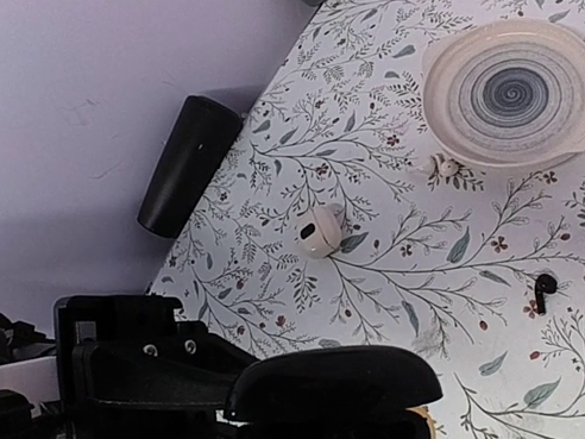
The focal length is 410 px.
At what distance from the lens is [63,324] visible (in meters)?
0.139

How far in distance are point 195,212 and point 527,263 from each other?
45.0cm

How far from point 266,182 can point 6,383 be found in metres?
0.425

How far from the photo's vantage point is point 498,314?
0.287 meters

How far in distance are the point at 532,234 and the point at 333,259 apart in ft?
0.639

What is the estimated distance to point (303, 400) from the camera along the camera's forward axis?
84mm

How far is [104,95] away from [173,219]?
212 mm

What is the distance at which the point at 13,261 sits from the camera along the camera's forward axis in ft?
1.659

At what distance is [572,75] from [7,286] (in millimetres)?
765

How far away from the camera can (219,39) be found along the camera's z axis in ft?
2.004

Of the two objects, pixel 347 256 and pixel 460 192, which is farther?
pixel 347 256

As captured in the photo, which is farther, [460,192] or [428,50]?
[428,50]

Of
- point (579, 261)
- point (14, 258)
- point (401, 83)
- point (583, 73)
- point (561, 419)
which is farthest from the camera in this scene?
point (14, 258)

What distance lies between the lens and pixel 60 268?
55.8cm

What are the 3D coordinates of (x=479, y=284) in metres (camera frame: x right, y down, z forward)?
(0.154, 0.053, 0.307)

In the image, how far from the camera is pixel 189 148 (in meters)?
0.564

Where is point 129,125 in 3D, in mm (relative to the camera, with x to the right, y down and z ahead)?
(-245, -143, 566)

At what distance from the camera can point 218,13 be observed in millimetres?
593

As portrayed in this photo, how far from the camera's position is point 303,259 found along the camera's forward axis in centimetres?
43.0

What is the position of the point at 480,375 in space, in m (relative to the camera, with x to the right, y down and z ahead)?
(0.147, 0.120, 0.275)

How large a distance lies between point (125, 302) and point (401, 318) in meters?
0.250

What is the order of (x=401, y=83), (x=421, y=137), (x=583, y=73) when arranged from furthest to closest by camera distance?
(x=401, y=83) > (x=421, y=137) > (x=583, y=73)
